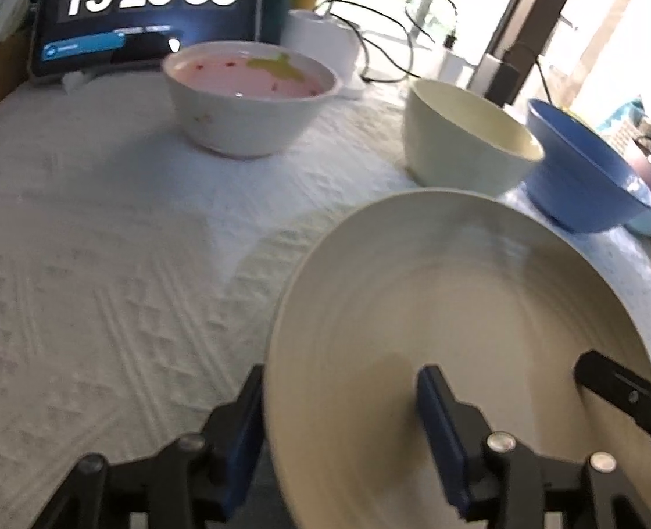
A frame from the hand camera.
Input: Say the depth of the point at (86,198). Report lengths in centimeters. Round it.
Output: Estimated at 18cm.
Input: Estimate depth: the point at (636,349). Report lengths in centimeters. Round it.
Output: The camera is 14cm from the point at (636,349).
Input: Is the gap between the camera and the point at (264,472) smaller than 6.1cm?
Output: Nope
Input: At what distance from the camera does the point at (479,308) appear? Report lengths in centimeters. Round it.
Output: Somewhere near 16cm.
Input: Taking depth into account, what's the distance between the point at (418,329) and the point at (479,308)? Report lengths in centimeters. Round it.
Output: Around 4cm.
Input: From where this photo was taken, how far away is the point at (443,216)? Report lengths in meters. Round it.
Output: 0.17m, roughly.
